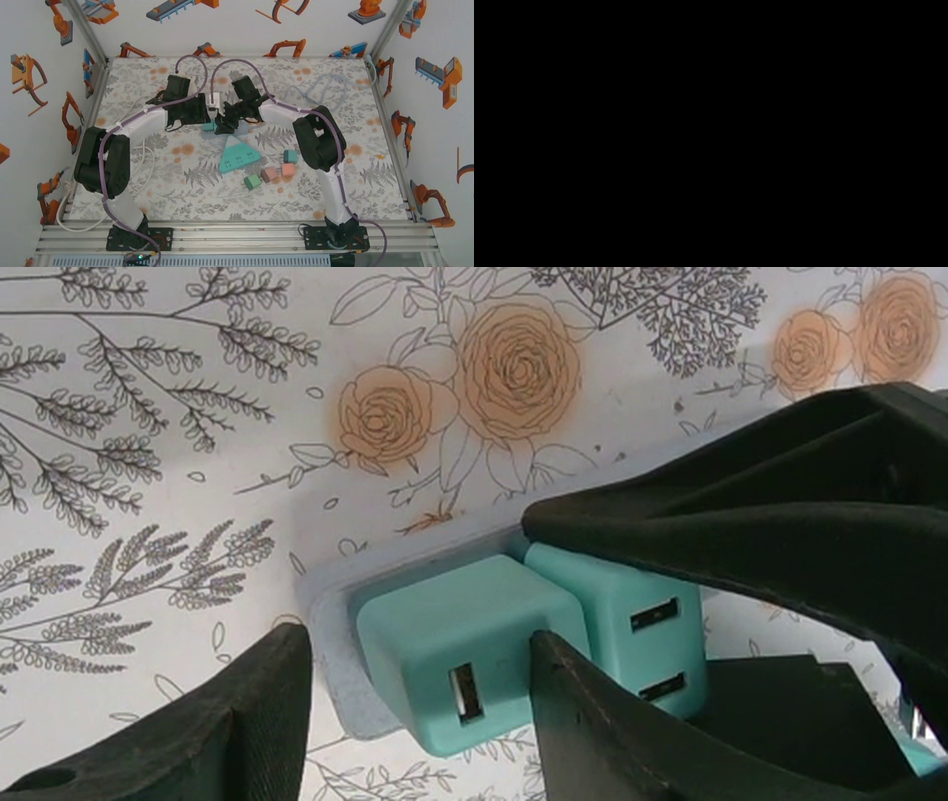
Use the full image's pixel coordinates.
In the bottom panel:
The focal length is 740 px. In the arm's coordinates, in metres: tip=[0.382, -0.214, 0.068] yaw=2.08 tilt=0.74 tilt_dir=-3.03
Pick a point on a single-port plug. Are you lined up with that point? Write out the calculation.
Single-port plug: pixel (438, 634)
Going straight down, the gripper lands at: (417, 643)
Offset right in the picture ~ 0.002 m
Offset up in the picture ~ 0.003 m
Picture right, in the arm's axes = (cos(yaw), sin(yaw)) = (cos(2.08), sin(2.08)) = (-0.487, 0.873)
Picture up, in the arm's axes = (-sin(yaw), cos(yaw)) = (-0.873, -0.487)
Move = offset right * picture right + offset up * picture up = 0.002 * (-0.487, 0.873) + 0.003 * (-0.873, -0.487) = (-0.004, 0.000) m
New position = tip + move = (0.382, -0.214) + (-0.004, 0.000) = (0.378, -0.214) m
Distance to move = sqrt((-0.004)**2 + 0.000**2) = 0.004 m
Lined up (within 0.02 m)? 0.004 < 0.02, so yes
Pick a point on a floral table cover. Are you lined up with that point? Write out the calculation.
Floral table cover: pixel (102, 380)
Going straight down, the gripper lands at: (417, 643)
Offset right in the picture ~ -0.060 m
Offset up in the picture ~ 0.054 m
Picture right, in the arm's axes = (cos(yaw), sin(yaw)) = (cos(2.08), sin(2.08)) = (-0.487, 0.873)
Picture up, in the arm's axes = (-sin(yaw), cos(yaw)) = (-0.873, -0.487)
Move = offset right * picture right + offset up * picture up = -0.060 * (-0.487, 0.873) + 0.054 * (-0.873, -0.487) = (-0.018, -0.079) m
New position = tip + move = (0.382, -0.214) + (-0.018, -0.079) = (0.364, -0.293) m
Distance to move = sqrt((-0.018)**2 + (-0.079)**2) = 0.081 m
Lined up (within 0.02 m)? 0.081 >= 0.02, so no
